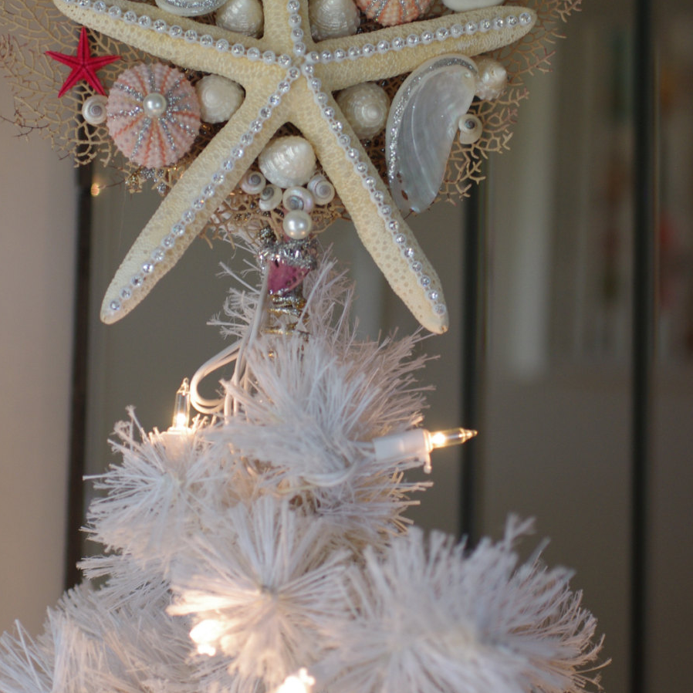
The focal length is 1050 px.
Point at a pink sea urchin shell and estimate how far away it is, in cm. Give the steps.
Pixel: (153, 114)
Edges: (148, 65), (157, 169)
Size in the image = sqrt((157 - 148)**2 + (169 - 65)**2) = 104 px
Real size ~ 4.6 cm
Distance from the camera = focal length * real size / size in the image = 1050 * 4.6 / 104 = 46.4 cm
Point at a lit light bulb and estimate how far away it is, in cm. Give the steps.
Pixel: (417, 444)
Edges: (373, 452), (477, 433)
Size in the image = sqrt((477 - 373)**2 + (452 - 433)**2) = 106 px
Real size ~ 4.1 cm
Distance from the camera = focal length * real size / size in the image = 1050 * 4.1 / 106 = 40.6 cm
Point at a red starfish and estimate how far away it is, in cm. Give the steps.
Pixel: (81, 65)
Edges: (46, 55), (118, 60)
Size in the image = sqrt((118 - 46)**2 + (60 - 55)**2) = 72 px
Real size ~ 3.3 cm
Distance from the camera = focal length * real size / size in the image = 1050 * 3.3 / 72 = 48.1 cm
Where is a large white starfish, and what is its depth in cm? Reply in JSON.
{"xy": [286, 93], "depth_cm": 46.4}
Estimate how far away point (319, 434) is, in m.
0.408
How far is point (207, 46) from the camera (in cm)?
46.0
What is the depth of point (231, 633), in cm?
37.3
